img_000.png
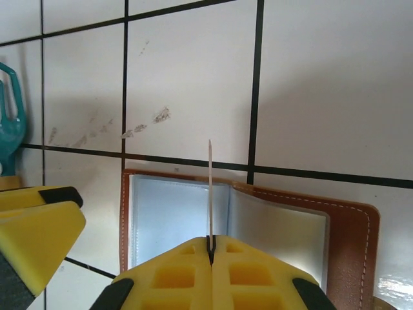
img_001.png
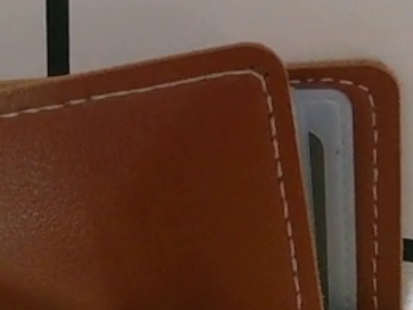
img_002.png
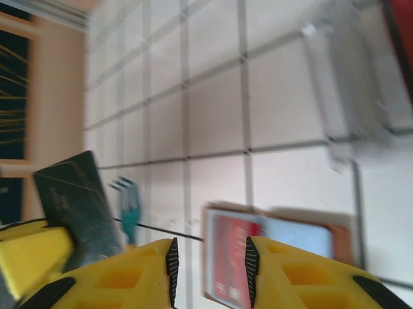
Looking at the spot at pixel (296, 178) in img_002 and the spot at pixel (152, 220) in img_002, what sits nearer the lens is the spot at pixel (296, 178) in img_002.
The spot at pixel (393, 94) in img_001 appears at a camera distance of 85 millimeters.
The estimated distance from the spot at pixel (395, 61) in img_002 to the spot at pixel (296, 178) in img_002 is 110 millimeters.
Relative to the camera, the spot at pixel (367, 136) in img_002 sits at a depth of 183 millimeters.
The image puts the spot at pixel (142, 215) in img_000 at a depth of 184 millimeters.
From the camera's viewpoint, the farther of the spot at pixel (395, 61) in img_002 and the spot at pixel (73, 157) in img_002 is the spot at pixel (395, 61) in img_002.
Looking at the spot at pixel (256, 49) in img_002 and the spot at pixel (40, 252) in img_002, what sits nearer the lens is the spot at pixel (40, 252) in img_002.
